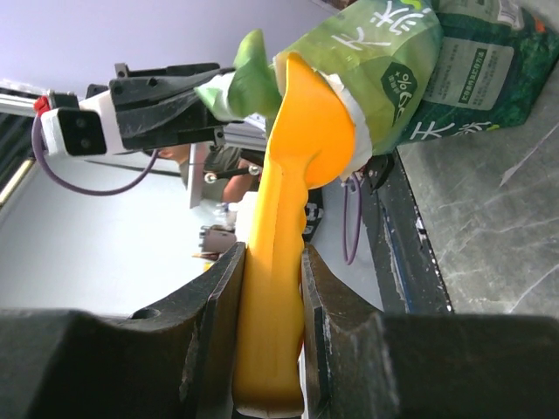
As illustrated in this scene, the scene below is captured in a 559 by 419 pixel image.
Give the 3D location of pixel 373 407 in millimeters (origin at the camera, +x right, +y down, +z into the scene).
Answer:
(9, 21, 36)

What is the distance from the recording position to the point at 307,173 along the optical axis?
0.17m

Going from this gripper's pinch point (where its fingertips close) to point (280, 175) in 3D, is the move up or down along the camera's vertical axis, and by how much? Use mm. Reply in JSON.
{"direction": "up", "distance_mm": 33}

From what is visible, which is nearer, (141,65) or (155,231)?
(141,65)

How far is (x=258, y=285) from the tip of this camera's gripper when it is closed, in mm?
32

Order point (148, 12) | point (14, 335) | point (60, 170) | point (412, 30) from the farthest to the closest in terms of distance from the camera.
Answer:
point (60, 170) > point (148, 12) > point (412, 30) > point (14, 335)

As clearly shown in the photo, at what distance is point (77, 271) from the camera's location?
2.73 meters

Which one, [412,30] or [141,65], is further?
[141,65]

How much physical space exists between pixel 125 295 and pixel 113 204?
865 millimetres

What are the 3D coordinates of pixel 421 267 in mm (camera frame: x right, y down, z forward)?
(147, 65, 372)

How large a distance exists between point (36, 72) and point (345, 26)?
826 mm

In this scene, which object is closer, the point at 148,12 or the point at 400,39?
the point at 400,39

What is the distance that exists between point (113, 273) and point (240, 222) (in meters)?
1.11

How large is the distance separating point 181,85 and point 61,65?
0.67 meters

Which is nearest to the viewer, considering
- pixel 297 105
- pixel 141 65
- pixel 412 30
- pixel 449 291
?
pixel 297 105

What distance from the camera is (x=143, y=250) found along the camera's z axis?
2.90 m

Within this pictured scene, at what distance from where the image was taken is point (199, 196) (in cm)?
110.8

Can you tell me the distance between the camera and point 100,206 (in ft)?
9.99

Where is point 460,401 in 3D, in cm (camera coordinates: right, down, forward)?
(1.5, 1.6, 2.9)

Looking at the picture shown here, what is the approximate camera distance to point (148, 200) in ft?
10.39

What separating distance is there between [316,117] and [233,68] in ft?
0.36

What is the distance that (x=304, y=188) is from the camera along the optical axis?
15.7 cm

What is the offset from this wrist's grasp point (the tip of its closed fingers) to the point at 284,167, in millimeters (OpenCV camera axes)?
(4, -38, 14)

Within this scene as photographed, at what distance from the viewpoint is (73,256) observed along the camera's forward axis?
277.9 centimetres

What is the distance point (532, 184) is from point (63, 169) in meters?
3.68

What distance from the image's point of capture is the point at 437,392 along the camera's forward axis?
29mm

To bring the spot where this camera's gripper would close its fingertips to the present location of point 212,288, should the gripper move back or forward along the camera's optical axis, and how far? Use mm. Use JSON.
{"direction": "back", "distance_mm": 57}
